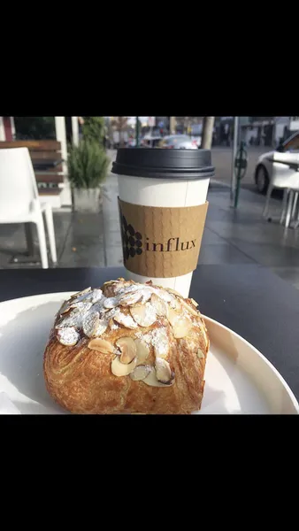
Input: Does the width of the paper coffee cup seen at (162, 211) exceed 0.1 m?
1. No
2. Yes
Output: 1
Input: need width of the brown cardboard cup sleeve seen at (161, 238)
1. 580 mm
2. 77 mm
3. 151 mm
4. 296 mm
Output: 2
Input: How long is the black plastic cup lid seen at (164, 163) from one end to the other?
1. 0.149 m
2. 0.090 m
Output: 2
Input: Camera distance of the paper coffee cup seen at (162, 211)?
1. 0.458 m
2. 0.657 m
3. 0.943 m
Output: 1
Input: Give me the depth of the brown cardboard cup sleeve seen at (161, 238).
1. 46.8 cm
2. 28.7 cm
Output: 1
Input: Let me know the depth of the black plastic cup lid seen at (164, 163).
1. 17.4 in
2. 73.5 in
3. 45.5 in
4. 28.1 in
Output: 1
